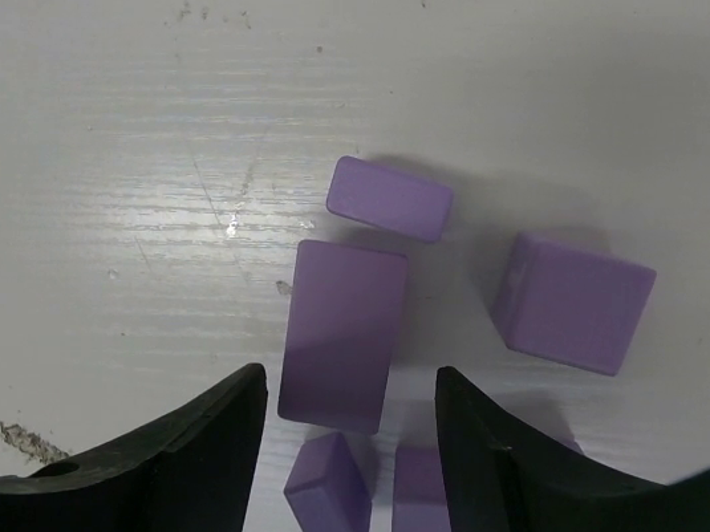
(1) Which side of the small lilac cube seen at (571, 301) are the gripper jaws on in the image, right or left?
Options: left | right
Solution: left
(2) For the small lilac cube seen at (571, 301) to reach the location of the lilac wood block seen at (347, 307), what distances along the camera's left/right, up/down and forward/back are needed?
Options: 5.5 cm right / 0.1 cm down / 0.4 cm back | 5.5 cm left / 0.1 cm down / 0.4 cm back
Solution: 5.5 cm left / 0.1 cm down / 0.4 cm back
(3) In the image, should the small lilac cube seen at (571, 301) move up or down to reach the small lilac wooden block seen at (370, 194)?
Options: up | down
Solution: up
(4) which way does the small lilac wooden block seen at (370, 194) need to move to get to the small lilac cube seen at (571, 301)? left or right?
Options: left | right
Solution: right
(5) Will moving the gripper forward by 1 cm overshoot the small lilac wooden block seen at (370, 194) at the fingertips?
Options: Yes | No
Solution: No
